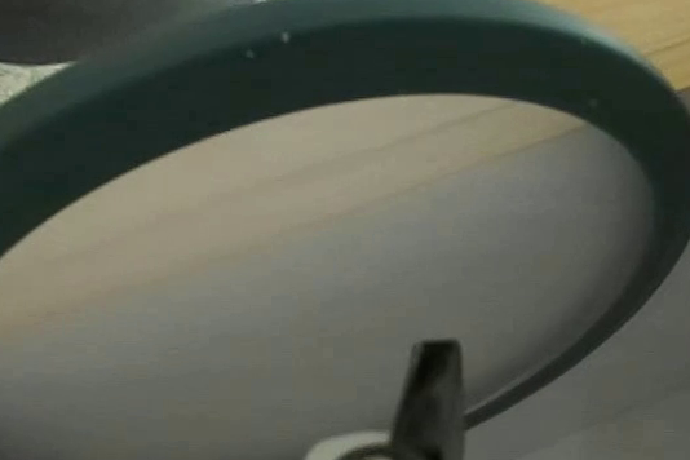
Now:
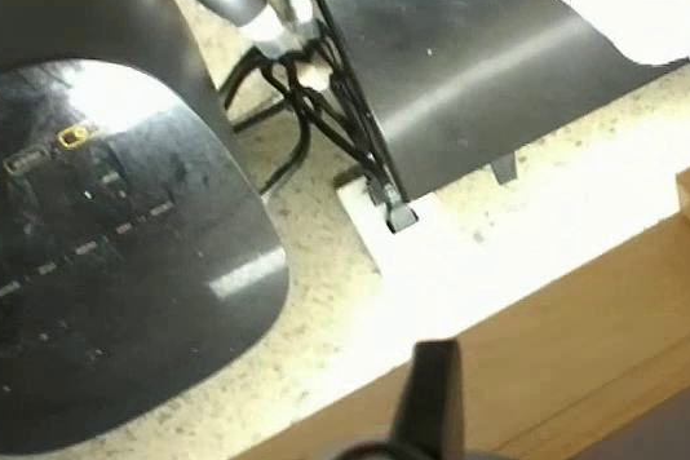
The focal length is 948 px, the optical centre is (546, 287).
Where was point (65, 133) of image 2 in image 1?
out of view
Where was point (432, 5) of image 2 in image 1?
out of view
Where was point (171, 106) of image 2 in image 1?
out of view
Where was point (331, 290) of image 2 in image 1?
out of view
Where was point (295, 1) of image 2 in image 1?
out of view
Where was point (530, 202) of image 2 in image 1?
out of view
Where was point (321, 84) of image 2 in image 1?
out of view
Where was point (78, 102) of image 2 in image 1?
out of view
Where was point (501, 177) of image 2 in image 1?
out of view
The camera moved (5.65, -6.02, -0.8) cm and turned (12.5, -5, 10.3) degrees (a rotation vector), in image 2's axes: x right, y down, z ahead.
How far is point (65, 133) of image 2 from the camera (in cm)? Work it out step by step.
Match in image 1: out of view, so can't triangulate
Depth ≈ 52.6 cm
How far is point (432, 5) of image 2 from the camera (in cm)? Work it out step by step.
Match in image 1: out of view, so can't triangulate
Depth ≈ 59.7 cm
